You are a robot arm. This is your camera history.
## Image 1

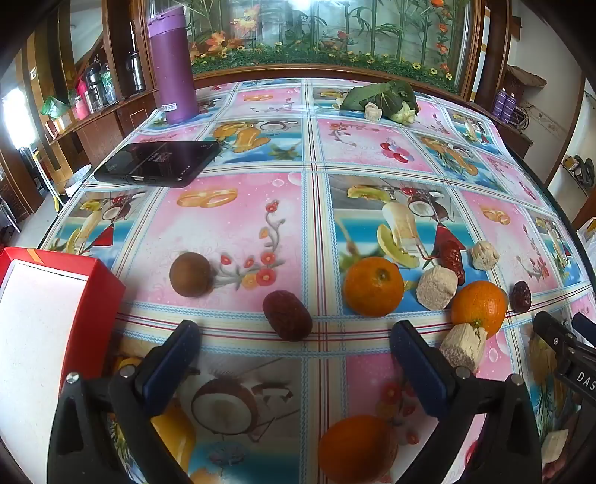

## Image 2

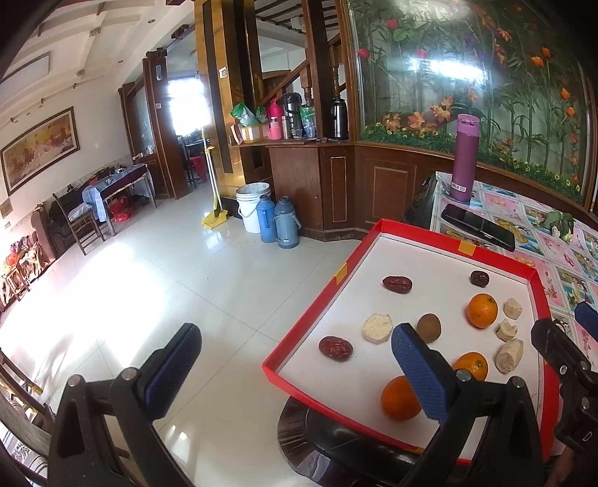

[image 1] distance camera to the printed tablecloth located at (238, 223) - 6.2 inches
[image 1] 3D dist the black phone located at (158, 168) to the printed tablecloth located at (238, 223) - 4.9 inches
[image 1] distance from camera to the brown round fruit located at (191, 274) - 4.5 inches
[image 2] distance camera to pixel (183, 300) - 54.0 inches
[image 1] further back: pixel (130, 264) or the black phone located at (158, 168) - The black phone located at (158, 168)
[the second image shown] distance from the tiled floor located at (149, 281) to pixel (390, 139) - 80.1 inches
